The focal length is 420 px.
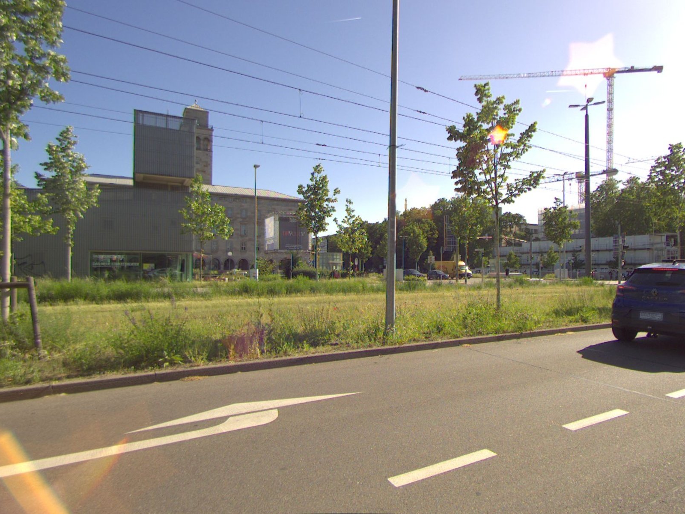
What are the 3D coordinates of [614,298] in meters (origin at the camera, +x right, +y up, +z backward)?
(5.00, -0.74, -7.66)

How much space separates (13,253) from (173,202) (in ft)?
36.8

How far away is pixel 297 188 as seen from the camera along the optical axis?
65.1 ft

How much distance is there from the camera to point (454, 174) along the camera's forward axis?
10715 millimetres

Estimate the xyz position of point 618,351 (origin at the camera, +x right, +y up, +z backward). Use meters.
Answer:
(4.64, -1.53, -6.98)

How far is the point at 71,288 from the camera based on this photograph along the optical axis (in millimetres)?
13605

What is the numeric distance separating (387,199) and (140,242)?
102 feet

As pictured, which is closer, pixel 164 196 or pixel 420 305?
pixel 420 305

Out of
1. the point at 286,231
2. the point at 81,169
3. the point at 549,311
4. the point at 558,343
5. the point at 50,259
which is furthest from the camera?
the point at 286,231

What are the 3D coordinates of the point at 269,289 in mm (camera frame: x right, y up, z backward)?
(-3019, -1286, -17388)

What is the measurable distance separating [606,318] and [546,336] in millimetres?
1087

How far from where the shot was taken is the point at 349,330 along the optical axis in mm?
7769

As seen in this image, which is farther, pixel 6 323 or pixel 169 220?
pixel 169 220

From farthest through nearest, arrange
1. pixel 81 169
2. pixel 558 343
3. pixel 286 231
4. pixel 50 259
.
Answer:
1. pixel 286 231
2. pixel 50 259
3. pixel 81 169
4. pixel 558 343

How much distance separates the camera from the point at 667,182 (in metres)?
16.2

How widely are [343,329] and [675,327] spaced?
223 inches

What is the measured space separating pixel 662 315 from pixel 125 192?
35.2 meters

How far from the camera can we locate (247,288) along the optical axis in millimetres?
16825

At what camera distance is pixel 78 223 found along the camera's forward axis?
32.1 meters

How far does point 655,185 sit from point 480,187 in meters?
10.00

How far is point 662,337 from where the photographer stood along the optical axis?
841 centimetres

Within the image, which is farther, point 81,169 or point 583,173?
point 583,173

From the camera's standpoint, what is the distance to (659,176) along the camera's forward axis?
16.0 metres
